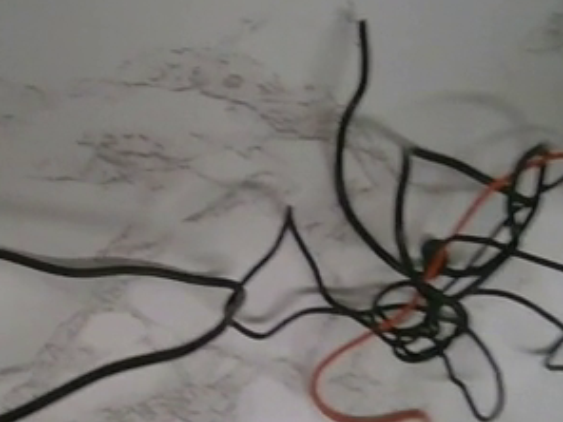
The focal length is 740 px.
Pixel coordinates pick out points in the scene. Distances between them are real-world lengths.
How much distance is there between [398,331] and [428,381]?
20 mm

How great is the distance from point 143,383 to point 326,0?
12.1 centimetres

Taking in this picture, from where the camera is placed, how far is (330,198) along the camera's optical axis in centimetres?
22.4

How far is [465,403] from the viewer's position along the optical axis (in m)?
0.24

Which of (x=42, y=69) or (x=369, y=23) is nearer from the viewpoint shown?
(x=42, y=69)

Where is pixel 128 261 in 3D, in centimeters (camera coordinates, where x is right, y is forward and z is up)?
(-4.2, 20.1, -1.4)

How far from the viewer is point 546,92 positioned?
0.25 m

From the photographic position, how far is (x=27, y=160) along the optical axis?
19.1cm

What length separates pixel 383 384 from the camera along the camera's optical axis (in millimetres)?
231

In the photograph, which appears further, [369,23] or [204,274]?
[369,23]

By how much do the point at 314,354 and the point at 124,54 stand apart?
10.2 cm

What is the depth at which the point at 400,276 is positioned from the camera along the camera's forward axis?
0.764ft

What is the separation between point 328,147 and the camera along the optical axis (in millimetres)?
224

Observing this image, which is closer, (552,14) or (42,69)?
(42,69)

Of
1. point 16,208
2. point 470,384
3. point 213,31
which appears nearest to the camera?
point 16,208

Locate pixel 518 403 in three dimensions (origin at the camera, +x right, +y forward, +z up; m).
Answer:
(0.076, 0.249, -0.063)

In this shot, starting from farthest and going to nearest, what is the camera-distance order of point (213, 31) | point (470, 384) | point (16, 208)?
point (470, 384), point (213, 31), point (16, 208)

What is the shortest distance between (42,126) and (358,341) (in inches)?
4.39

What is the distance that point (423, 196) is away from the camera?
236 millimetres

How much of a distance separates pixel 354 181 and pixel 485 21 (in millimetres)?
66

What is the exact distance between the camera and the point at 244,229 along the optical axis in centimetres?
21.4

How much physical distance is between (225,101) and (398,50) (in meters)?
0.06

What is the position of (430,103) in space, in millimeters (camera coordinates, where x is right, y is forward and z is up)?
(44, 238, 32)
